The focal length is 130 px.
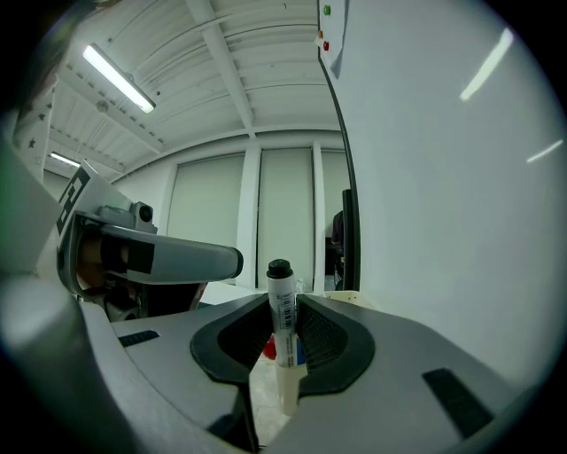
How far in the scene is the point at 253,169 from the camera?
1830 millimetres

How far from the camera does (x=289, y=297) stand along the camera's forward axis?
84 mm

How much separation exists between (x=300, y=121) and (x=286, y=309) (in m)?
2.28

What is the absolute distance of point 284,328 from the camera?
0.09 m

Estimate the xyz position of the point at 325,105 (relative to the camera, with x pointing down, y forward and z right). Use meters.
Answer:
(-1.668, 1.435, 0.571)

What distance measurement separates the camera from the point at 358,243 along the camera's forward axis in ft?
0.60

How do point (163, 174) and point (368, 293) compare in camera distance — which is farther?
point (163, 174)

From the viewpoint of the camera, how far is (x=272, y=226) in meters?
1.86

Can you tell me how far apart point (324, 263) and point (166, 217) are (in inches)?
109.20

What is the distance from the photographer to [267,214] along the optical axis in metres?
1.88

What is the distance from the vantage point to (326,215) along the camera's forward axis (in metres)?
1.80

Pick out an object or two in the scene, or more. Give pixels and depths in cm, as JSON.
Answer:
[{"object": "marker", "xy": [284, 318], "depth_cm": 8.5}]

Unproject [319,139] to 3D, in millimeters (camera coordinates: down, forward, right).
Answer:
(-1283, 1761, 523)

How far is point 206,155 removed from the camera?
2027mm

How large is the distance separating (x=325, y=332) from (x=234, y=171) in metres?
2.31

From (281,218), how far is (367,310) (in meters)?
1.80

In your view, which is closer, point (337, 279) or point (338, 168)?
point (337, 279)

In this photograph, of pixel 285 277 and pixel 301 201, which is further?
pixel 301 201
